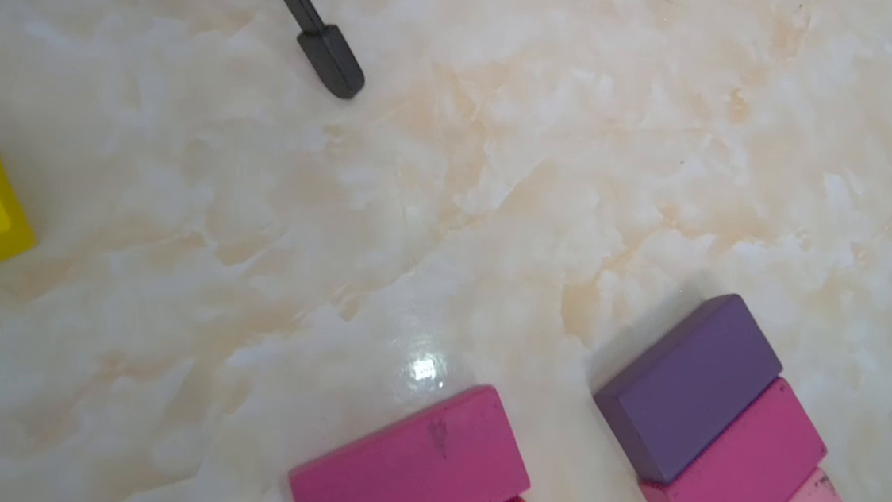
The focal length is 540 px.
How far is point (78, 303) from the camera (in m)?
0.141
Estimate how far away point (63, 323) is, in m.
0.140
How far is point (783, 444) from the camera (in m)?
0.174
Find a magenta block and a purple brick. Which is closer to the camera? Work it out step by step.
Magenta block: pixel (407, 484), depth ≈ 14.1 cm
Purple brick: pixel (682, 391), depth ≈ 16.8 cm
Depths: 14.1 < 16.8
Answer: magenta block
